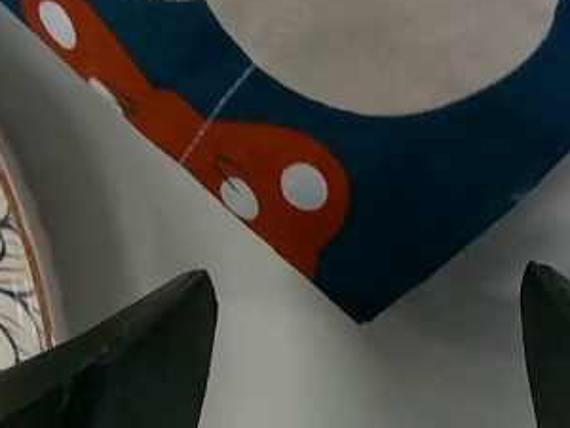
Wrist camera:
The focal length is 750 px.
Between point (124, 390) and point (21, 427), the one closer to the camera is point (21, 427).
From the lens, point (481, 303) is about 16.3 centimeters away.
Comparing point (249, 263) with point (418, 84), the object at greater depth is point (249, 263).
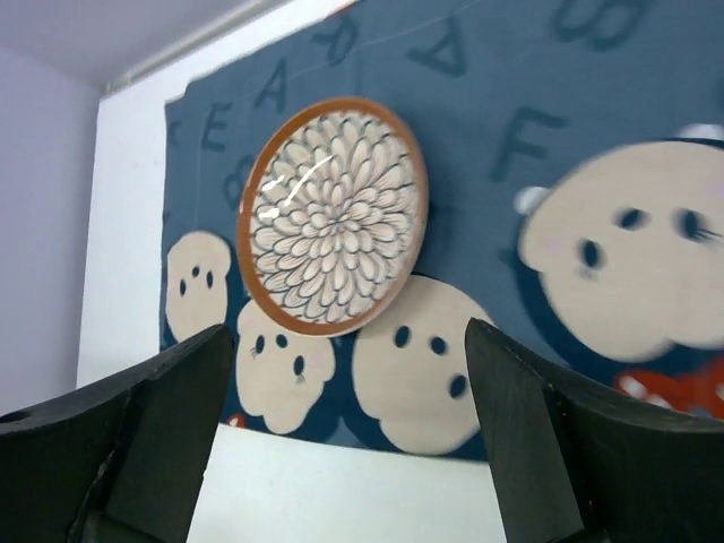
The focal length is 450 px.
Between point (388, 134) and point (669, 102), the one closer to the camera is point (669, 102).
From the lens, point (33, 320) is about 65.6 centimeters away.
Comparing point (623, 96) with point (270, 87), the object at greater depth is point (270, 87).
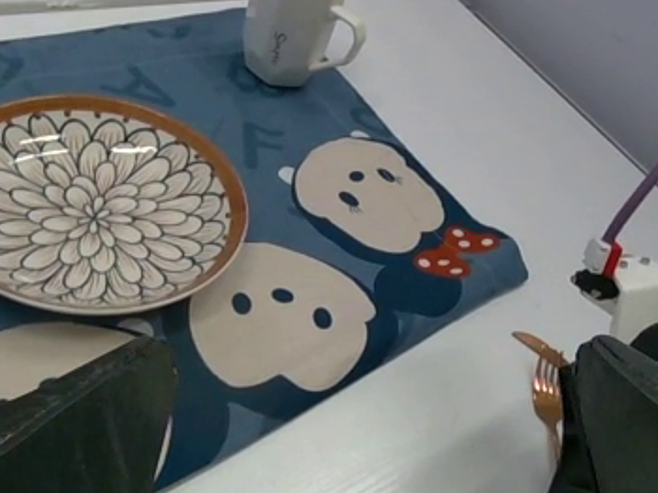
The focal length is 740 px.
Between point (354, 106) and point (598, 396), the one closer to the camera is point (598, 396).
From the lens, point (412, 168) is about 68.3 centimeters away.
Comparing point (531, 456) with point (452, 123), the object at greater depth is point (452, 123).
